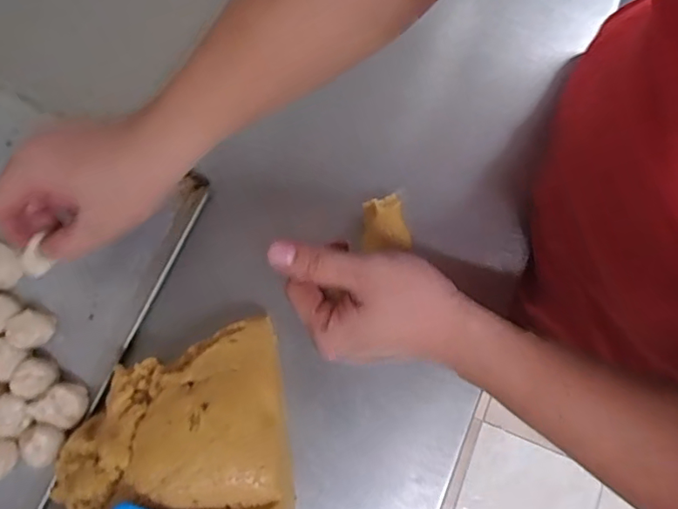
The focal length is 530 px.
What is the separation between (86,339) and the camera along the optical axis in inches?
16.94

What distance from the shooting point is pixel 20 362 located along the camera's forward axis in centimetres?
40.3

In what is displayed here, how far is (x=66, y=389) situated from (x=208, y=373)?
0.379 ft

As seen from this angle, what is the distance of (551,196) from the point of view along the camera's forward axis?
47.8 centimetres

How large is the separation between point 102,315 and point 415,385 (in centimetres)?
26.2

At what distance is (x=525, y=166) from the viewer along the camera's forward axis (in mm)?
489

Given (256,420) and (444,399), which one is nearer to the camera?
(256,420)

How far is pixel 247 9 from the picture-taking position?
0.302 m

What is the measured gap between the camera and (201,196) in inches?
17.89

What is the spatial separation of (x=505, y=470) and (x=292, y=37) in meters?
1.179

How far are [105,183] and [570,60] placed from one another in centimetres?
42.9

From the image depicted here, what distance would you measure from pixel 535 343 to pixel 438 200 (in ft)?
0.709

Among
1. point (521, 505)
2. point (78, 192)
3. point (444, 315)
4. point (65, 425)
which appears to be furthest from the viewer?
point (521, 505)

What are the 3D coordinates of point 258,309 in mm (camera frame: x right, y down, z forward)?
(-68, 46, 445)

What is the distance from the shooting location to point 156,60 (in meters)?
0.516

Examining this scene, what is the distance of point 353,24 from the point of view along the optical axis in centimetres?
30.4

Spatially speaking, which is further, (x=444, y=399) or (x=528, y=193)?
(x=528, y=193)

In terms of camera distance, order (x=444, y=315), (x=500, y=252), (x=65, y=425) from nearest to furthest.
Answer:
(x=444, y=315) < (x=65, y=425) < (x=500, y=252)

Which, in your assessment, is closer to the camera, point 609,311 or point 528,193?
point 609,311

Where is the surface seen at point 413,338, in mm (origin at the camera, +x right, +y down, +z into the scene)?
(44, 50, 316)

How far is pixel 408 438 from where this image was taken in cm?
42.9

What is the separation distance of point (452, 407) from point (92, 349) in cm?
29.5

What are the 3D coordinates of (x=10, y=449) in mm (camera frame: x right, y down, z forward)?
(-247, 147, 400)
